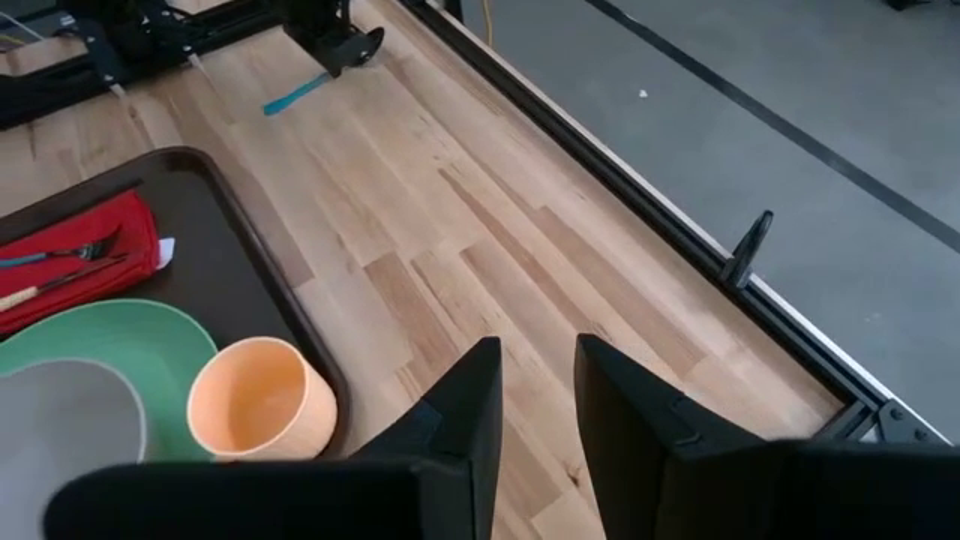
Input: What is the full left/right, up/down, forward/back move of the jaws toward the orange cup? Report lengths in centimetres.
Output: left by 20, then down by 19, then forward by 24
